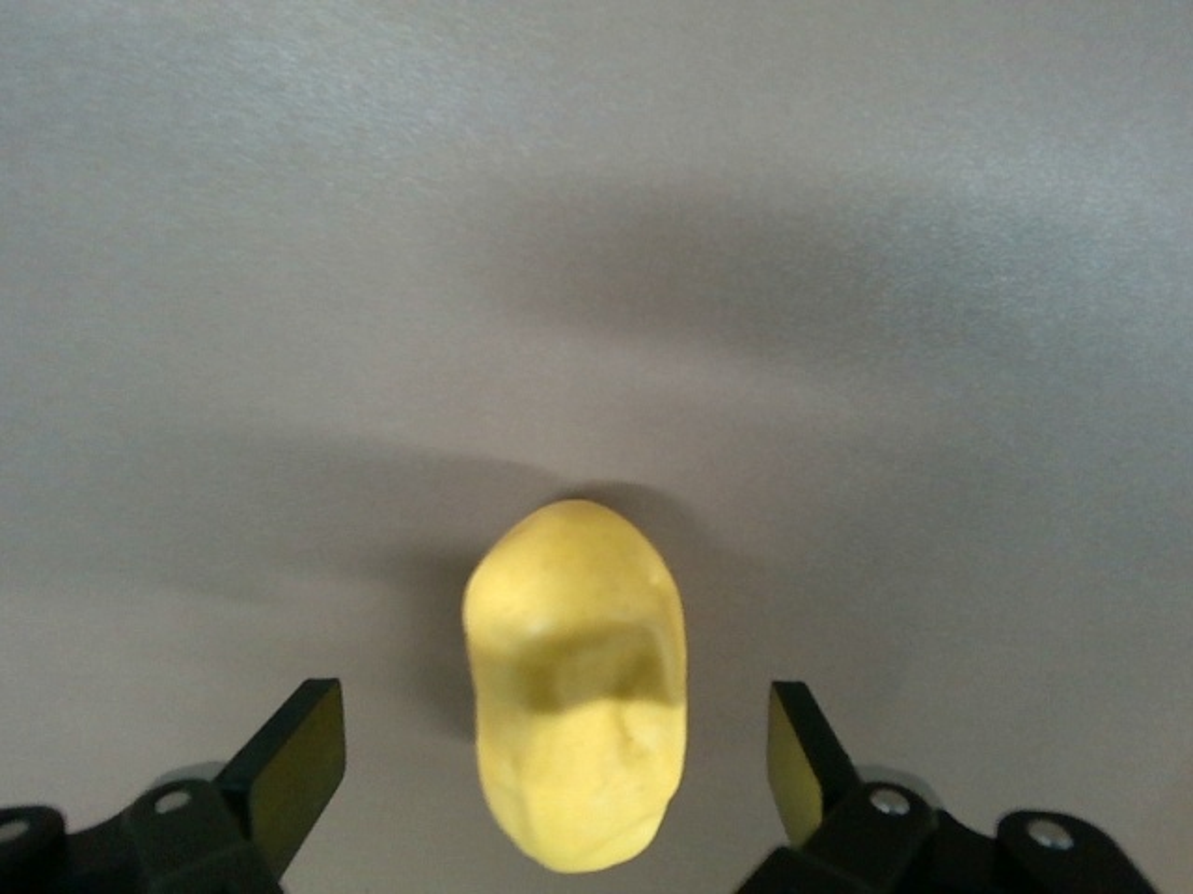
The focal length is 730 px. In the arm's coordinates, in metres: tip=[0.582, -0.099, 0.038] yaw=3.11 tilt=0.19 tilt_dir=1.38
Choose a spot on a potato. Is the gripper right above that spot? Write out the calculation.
Potato: pixel (573, 699)
Going straight down, the gripper lands at: (556, 727)
Gap right in the picture ≈ 0.005 m
Gap up in the picture ≈ 0.021 m
Picture right, in the arm's axes = (cos(yaw), sin(yaw)) = (cos(3.11), sin(3.11)) = (-1.000, 0.032)
Picture up, in the arm's axes = (-sin(yaw), cos(yaw)) = (-0.032, -1.000)
Move = gap right * picture right + gap up * picture up = 0.005 * (-1.000, 0.032) + 0.021 * (-0.032, -1.000) = (-0.006, -0.021) m
New position = tip + move = (0.582, -0.099) + (-0.006, -0.021) = (0.576, -0.120) m
Length of the move = sqrt((-0.006)^2 + (-0.021)^2) = 0.022 m
Lined up (within 0.02 m)? 0.022 >= 0.02, so no
